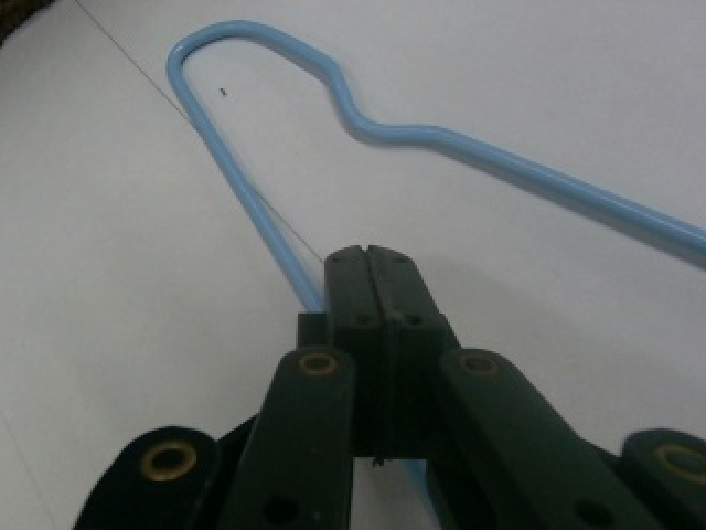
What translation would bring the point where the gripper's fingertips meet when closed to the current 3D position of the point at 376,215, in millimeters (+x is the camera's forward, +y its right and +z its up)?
(10, 4, 19)

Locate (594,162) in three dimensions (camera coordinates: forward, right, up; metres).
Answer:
(0.118, 0.057, 0.024)

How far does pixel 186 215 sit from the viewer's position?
133mm

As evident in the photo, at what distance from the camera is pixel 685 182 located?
113 millimetres

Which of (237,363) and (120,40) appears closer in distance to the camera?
(237,363)

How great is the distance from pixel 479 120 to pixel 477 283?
4.4cm

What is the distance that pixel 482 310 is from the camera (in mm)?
112

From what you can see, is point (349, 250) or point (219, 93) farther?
point (219, 93)

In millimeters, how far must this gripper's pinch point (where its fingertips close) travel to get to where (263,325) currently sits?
26

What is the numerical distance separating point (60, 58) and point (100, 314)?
0.319 ft

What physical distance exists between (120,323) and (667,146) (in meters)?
0.143

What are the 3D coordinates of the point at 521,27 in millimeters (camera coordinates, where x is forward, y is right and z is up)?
(132, 45, 64)

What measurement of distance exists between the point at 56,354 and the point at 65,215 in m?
0.042

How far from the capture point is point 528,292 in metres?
0.111

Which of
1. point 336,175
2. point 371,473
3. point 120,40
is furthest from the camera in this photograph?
point 120,40

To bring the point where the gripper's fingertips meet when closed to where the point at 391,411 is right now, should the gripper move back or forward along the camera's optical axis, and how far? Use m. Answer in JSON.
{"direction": "back", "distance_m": 0.040}

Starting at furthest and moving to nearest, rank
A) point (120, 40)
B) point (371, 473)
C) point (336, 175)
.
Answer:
1. point (120, 40)
2. point (336, 175)
3. point (371, 473)

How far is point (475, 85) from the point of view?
0.129 metres

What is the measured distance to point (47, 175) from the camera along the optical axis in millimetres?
145

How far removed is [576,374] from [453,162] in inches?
2.25

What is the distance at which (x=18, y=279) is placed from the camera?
5.35 inches

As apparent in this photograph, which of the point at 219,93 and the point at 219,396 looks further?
the point at 219,93

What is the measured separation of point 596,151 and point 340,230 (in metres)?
0.064

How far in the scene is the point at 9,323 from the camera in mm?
132

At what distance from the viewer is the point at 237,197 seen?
13.1cm

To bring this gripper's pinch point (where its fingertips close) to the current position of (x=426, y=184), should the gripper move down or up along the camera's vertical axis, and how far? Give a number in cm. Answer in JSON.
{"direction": "up", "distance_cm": 2.7}

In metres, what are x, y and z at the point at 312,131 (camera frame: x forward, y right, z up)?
(0.134, -0.012, 0.037)
